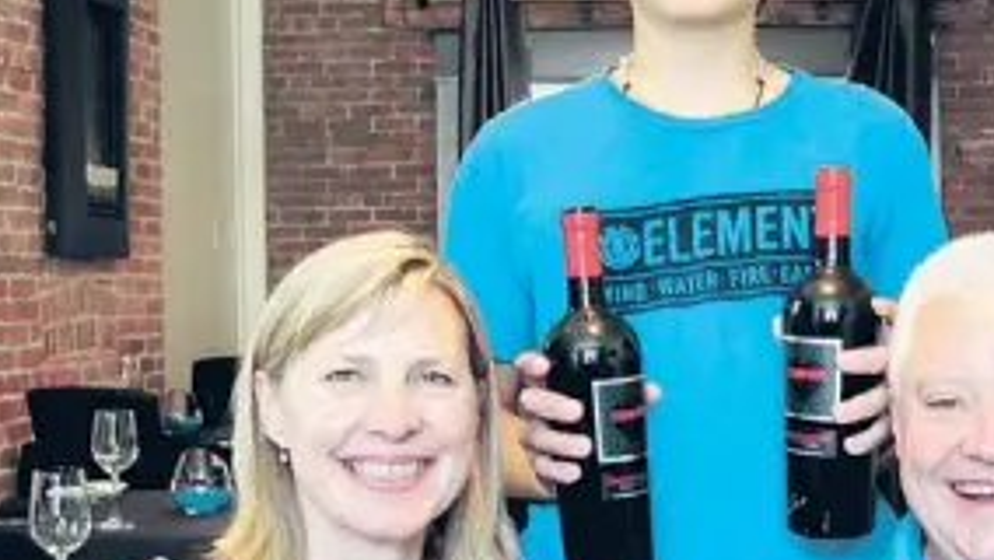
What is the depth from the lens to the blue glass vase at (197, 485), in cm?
327.7
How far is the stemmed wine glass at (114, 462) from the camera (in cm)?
331.2
